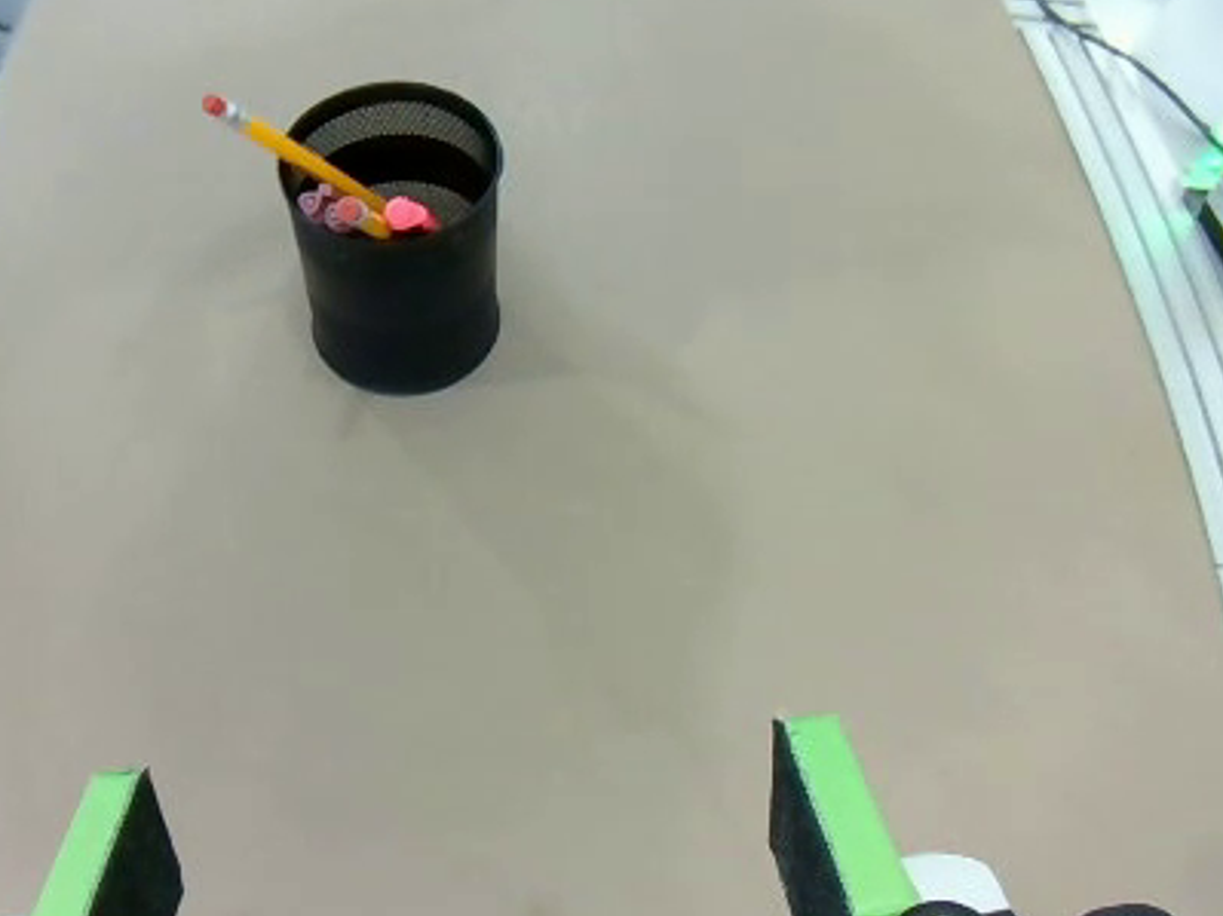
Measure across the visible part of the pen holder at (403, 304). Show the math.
Real size ~ 12.4 cm
Opposite edges: (390, 84), (390, 390)
Apparent size = 390 - 84 = 306 px
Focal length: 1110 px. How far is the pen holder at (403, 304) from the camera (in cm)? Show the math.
Depth = focal length * real size / apparent size = 1110 * 12.4 / 306 = 45.0 cm
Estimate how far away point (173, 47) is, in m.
0.577
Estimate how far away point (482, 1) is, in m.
0.584
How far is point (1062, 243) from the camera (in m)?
0.495
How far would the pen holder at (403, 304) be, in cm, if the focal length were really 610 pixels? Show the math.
Depth = focal length * real size / apparent size = 610 * 12.4 / 306 = 24.7 cm
